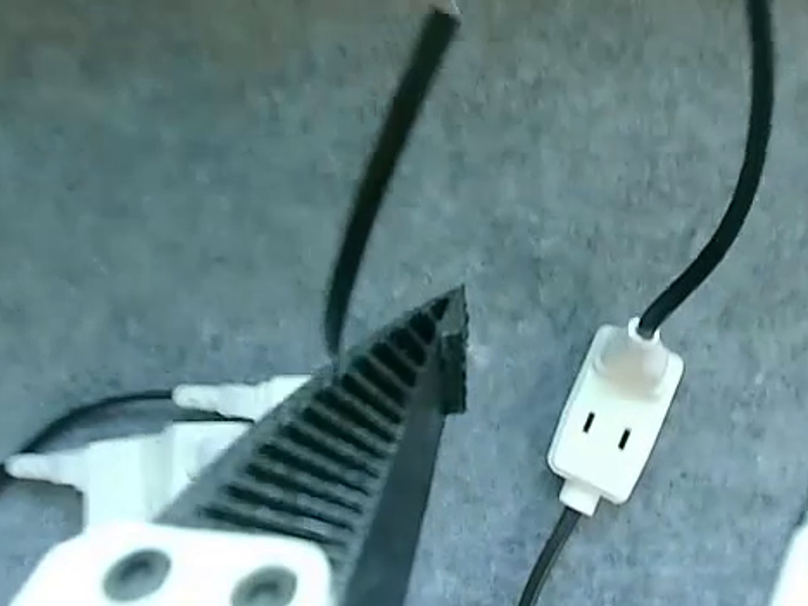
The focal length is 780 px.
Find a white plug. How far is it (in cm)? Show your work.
Position in the image: (625, 387)
Edges: (569, 400), (656, 436)
Size in the image = √((656 − 569)² + (436 − 400)²) = 94 px
Real size ≈ 2.9 cm
Depth = focal length × real size / size in the image = 780 × 2.9 / 94 = 24.1 cm
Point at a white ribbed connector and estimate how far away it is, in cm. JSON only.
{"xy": [249, 401], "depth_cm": 26.2}
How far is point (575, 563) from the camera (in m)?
0.258
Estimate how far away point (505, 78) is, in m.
0.301
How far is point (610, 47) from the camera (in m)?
0.298
